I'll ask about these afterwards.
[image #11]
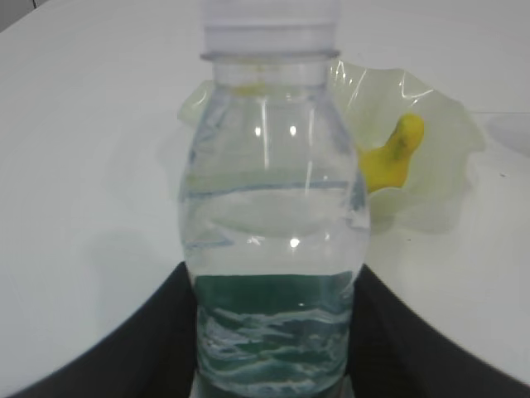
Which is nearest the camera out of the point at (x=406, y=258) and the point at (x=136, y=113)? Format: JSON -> {"answer": "point at (x=406, y=258)"}
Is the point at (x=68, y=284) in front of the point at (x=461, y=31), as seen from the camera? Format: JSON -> {"answer": true}
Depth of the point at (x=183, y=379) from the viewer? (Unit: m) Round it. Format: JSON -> {"answer_m": 0.10}
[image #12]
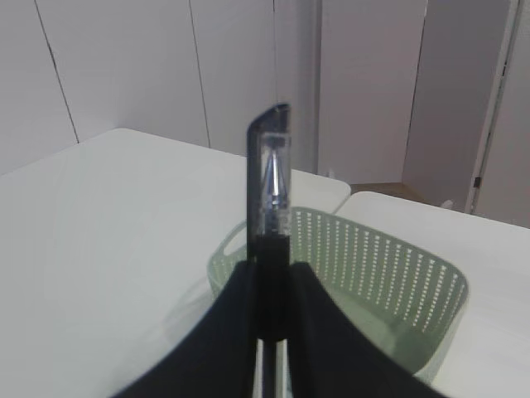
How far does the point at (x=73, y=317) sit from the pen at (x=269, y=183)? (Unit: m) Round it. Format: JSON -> {"answer_m": 0.43}
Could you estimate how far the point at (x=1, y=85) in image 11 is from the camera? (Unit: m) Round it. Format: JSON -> {"answer_m": 0.46}
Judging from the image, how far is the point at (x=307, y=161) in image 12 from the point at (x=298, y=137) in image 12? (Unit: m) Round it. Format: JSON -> {"answer_m": 0.16}
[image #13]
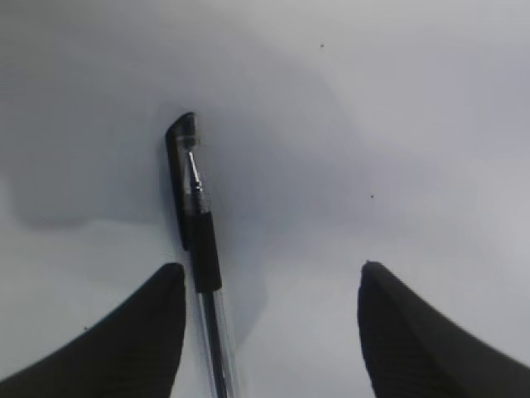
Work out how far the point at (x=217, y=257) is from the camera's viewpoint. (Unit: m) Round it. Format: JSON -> {"answer_m": 0.16}
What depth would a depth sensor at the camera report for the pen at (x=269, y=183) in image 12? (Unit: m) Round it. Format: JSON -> {"answer_m": 0.11}
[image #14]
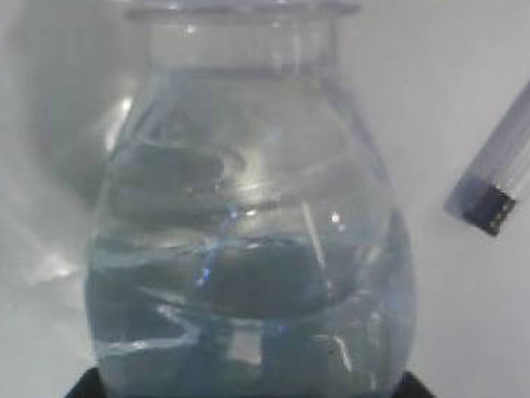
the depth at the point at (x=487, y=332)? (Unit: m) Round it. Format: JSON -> {"answer_m": 0.16}
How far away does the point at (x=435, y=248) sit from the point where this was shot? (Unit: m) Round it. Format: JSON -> {"answer_m": 0.15}
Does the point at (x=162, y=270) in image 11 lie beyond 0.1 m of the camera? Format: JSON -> {"answer": true}
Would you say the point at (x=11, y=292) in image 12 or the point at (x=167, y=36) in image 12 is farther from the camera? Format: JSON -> {"answer": "point at (x=167, y=36) in image 12"}
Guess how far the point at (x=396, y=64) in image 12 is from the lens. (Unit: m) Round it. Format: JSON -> {"answer_m": 1.63}
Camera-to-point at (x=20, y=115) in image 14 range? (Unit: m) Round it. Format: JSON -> {"answer_m": 0.13}
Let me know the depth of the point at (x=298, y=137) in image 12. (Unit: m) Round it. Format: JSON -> {"answer_m": 1.72}
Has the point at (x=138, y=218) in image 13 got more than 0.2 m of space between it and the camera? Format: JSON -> {"answer": false}
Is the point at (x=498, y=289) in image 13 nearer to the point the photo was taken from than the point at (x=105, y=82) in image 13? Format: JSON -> {"answer": false}
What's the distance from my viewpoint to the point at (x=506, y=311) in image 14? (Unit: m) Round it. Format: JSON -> {"answer_m": 0.16}
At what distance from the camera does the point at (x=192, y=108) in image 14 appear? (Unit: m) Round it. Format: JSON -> {"answer_m": 0.14}
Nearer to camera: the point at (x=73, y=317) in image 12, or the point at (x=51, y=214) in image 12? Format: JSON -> {"answer": "point at (x=73, y=317) in image 12"}
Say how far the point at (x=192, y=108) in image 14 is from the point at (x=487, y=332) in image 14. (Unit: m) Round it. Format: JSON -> {"answer_m": 0.08}
